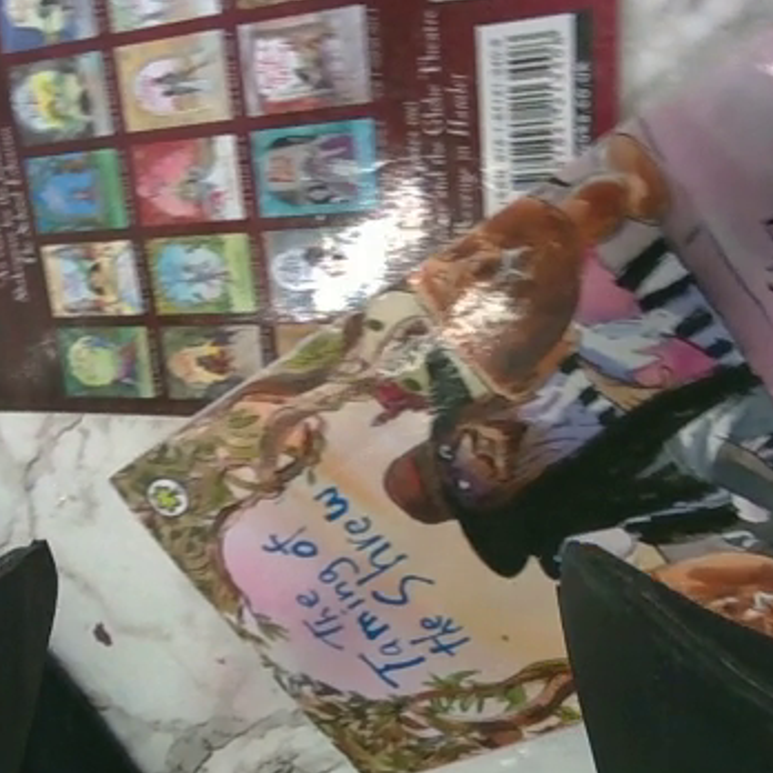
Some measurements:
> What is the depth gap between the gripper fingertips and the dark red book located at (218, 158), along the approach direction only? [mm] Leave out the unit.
115
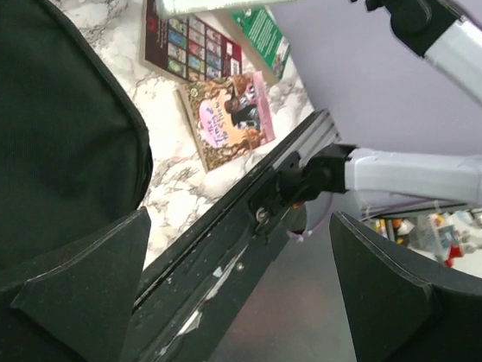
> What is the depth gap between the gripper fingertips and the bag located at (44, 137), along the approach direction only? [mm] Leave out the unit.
125
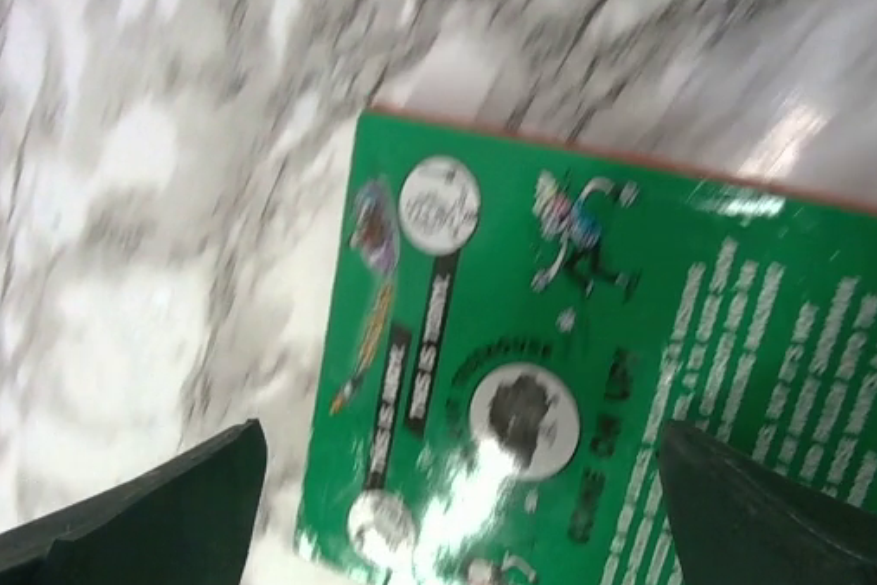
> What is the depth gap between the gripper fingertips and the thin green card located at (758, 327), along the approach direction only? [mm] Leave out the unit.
10
